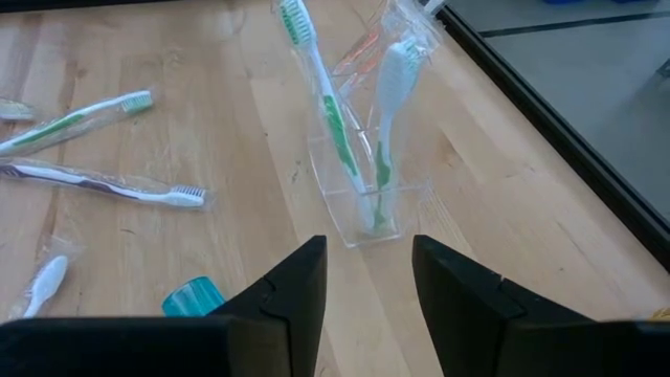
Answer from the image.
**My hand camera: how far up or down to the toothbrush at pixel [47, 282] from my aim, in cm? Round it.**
down 9

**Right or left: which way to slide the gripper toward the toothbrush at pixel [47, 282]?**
left

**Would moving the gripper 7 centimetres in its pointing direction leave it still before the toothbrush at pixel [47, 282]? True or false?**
True

